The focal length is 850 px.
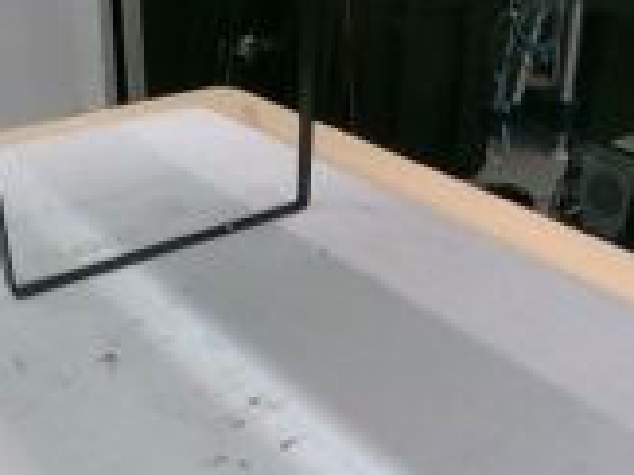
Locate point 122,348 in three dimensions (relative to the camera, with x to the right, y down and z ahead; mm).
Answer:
(-94, 54, 400)

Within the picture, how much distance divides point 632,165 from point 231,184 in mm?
1134

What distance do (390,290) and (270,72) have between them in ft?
6.266

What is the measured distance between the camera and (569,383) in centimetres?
38.9

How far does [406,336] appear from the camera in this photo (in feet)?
1.376

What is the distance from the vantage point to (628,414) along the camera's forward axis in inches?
14.54

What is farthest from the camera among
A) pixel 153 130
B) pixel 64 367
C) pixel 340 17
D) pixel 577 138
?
pixel 577 138

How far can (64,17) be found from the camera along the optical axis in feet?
6.527

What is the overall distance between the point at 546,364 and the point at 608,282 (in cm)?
11.5

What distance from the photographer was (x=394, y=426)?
0.355 meters

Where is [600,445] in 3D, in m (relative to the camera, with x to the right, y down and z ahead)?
(0.116, 0.086, 0.351)

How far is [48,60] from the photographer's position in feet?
6.582

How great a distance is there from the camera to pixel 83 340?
15.90 inches

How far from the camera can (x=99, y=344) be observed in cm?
40.2

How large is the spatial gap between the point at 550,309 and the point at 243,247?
6.93 inches

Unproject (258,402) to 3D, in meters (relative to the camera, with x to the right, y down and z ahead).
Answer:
(-0.026, 0.073, 0.365)

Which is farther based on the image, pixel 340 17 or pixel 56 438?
pixel 340 17

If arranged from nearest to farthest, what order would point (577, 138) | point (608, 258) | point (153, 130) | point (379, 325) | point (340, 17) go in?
point (379, 325)
point (608, 258)
point (153, 130)
point (340, 17)
point (577, 138)

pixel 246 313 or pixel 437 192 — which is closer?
pixel 246 313

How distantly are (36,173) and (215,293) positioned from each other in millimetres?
218

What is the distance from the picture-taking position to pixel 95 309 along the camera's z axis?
0.431 metres

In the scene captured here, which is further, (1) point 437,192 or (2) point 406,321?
(1) point 437,192

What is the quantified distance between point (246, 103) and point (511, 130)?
1.803 meters
